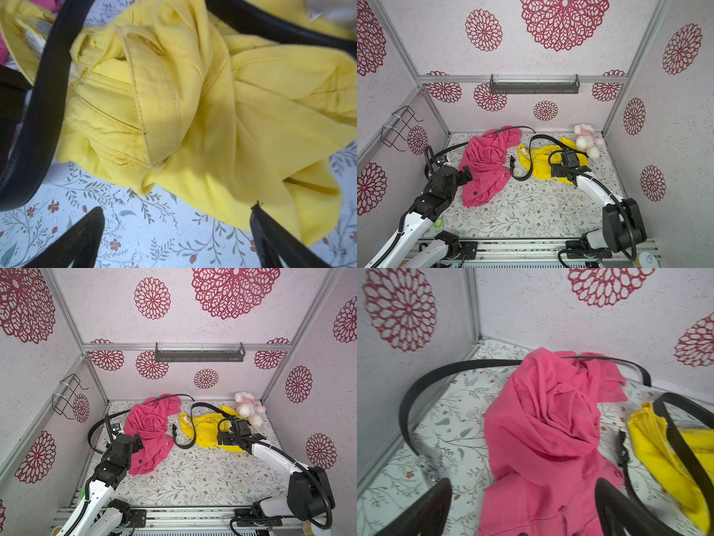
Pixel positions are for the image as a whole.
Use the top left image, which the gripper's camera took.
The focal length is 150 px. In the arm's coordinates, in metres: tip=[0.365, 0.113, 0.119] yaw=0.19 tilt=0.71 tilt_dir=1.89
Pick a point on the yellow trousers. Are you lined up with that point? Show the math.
Yellow trousers: pixel (174, 104)
Going straight down, the gripper lands at: (185, 197)
Gap right in the picture ≈ -0.006 m
Gap up in the picture ≈ 0.078 m
Picture right, in the arm's axes = (cos(yaw), sin(yaw)) = (cos(0.19), sin(0.19)) = (0.982, 0.189)
Picture up, in the arm's axes = (-sin(yaw), cos(yaw)) = (-0.189, 0.982)
Move = gap right × picture right + gap up × picture up = -0.006 × (0.982, 0.189) + 0.078 × (-0.189, 0.982) = (-0.021, 0.075) m
New position = tip + move = (0.365, 0.113) + (-0.021, 0.075) = (0.344, 0.188) m
Distance to move = √((-0.021)² + 0.075²) = 0.078 m
Lined up (within 0.02 m)? 0.078 ≥ 0.02, so no
